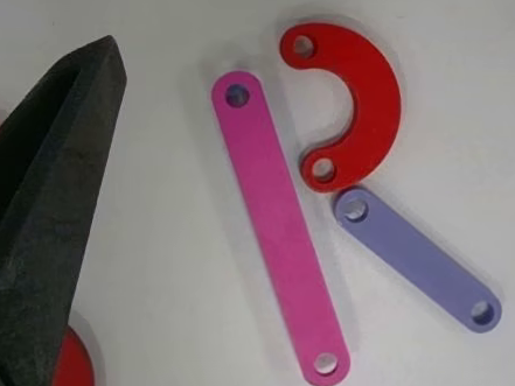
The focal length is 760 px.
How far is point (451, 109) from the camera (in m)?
0.318
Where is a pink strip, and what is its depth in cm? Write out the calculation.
Position in the image: (237, 96)
Endpoints: (230, 74), (331, 385)
Size in pixels = sqrt((331 - 230)**2 + (385 - 74)**2) = 327 px
Physical size ~ 13.0 cm
Distance from the camera = focal length * physical size / size in pixels = 760 * 13.0 / 327 = 30.2 cm
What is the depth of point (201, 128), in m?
0.300
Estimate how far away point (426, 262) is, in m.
0.313
